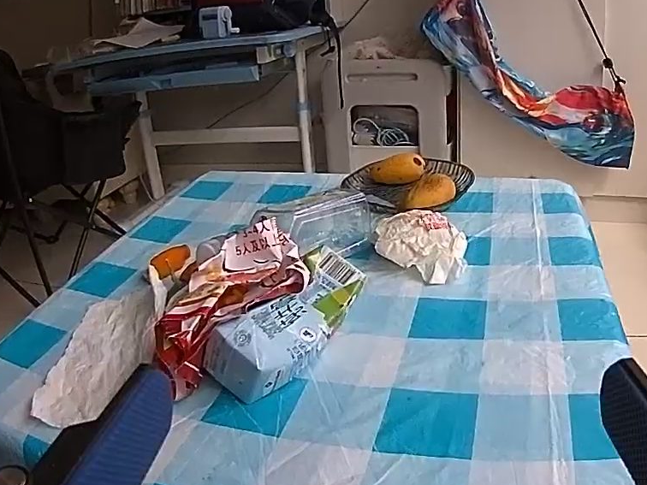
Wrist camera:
Q1. If the arm reached for the image centre instead of the white wrapper at (x=421, y=240), which way would it need to shift to reach the white wrapper at (x=421, y=240), right or left?
A1. Right.

Q2. If the white wrapper at (x=421, y=240) were pushed to the left in the image, would it end up nearer the photo's centre?
A2. Yes.

